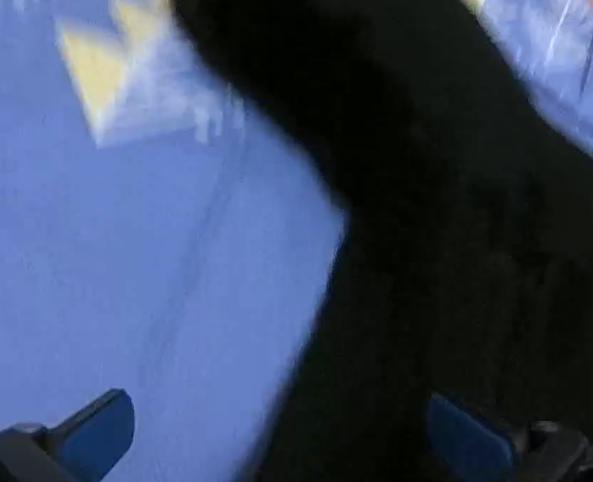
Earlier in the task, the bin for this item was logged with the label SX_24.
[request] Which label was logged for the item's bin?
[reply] The bin's label was logged as SX_24.
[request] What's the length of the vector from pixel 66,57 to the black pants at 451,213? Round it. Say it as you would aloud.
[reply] Nineteen centimetres
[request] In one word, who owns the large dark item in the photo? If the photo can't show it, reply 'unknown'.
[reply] Unknown
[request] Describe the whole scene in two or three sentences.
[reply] A large black item that looks like fabric lies across a blue surface printed with pale yellow and whitish shapes. Two gripper fingers with blue pads reach in from the bottom corners. The view is somewhat blurry.
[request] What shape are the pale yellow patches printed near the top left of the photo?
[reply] They are pointed and roughly triangular.
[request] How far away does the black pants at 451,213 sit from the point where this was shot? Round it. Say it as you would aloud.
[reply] Twenty centimetres
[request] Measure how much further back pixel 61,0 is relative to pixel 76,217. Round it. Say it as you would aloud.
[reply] Six centimetres
